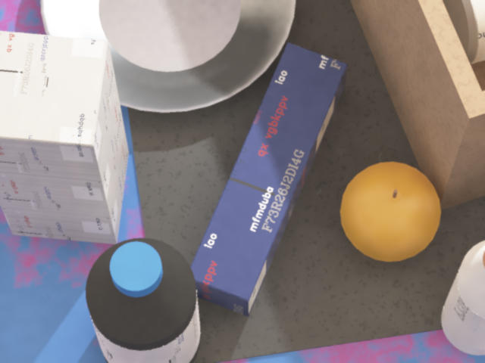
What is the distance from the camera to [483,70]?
1177 millimetres

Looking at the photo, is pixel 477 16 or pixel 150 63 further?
pixel 150 63

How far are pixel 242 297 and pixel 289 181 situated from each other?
0.087 m

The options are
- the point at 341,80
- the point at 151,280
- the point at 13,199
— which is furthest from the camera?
the point at 341,80

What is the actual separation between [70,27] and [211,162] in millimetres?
141

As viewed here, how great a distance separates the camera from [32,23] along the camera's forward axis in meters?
1.195

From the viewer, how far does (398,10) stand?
1.066 m

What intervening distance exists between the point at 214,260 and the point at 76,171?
0.133 metres

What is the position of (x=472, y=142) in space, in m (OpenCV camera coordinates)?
(0.144, -0.024, 1.029)

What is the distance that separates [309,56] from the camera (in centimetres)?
114.1

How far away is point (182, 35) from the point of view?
1.185 metres

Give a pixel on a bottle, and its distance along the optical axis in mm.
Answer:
[144, 303], 974 mm

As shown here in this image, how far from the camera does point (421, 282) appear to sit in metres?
1.126

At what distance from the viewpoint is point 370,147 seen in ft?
3.804

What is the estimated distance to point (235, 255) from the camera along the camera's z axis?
1091mm

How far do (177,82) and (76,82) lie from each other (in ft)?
0.656

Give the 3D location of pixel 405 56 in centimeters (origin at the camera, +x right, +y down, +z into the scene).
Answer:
(10.8, -8.3, 108.9)

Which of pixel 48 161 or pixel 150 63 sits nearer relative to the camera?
pixel 48 161
